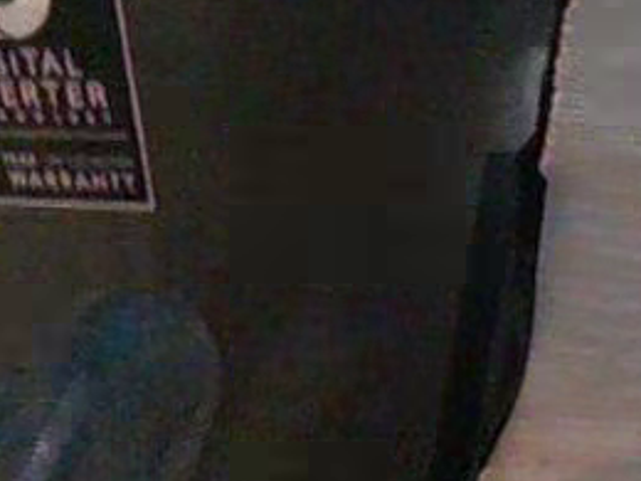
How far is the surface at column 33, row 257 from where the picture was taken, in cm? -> 24.8 cm
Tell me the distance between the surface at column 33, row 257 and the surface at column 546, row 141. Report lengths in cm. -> 12.6 cm
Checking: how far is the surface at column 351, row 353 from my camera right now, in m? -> 0.252 m
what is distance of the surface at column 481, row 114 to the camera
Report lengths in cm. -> 20.8 cm
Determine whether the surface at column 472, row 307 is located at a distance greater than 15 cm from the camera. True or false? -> True
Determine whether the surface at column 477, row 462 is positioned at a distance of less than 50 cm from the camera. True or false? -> True
